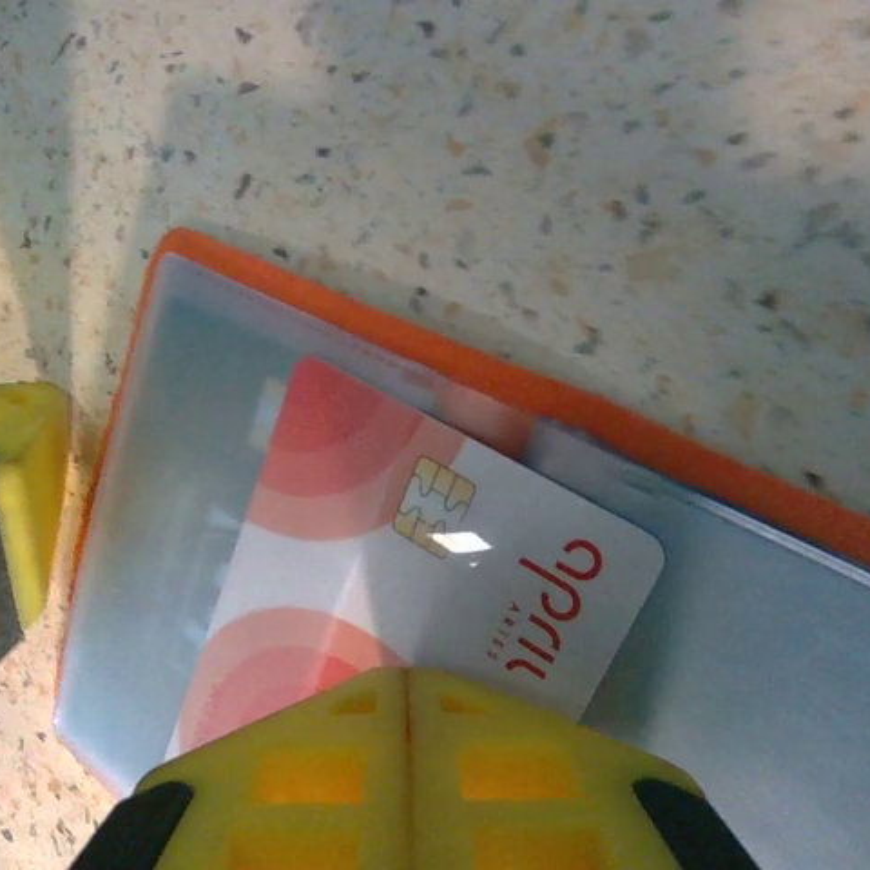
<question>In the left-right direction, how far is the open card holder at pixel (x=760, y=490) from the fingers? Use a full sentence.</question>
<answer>Laterally, the open card holder at pixel (x=760, y=490) lies away from the gripper tips by 4.0cm right.</answer>
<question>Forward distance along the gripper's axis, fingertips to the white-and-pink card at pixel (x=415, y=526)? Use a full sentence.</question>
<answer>The remaining forward travel before the fingers are even with the white-and-pink card at pixel (x=415, y=526) is 1.4cm.</answer>
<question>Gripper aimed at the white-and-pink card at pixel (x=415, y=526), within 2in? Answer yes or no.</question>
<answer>Yes</answer>
